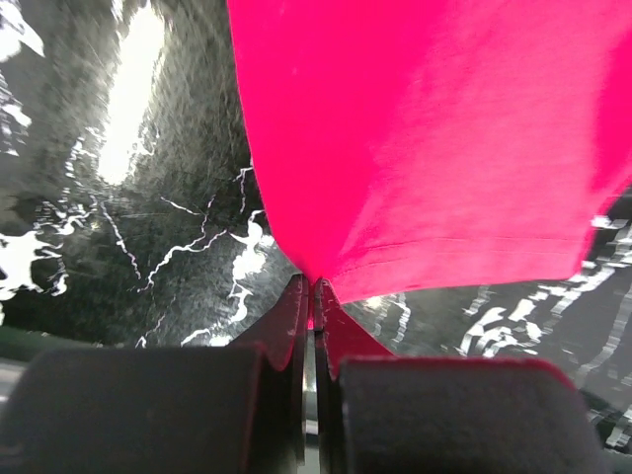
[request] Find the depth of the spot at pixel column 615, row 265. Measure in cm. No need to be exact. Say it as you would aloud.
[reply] Twenty-one centimetres.
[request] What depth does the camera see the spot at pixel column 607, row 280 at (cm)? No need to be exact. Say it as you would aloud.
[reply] Twenty-two centimetres.
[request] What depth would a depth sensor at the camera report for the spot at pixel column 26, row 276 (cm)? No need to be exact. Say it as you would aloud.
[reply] Sixteen centimetres.
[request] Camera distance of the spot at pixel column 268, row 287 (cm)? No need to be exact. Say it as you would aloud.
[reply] Eighteen centimetres.
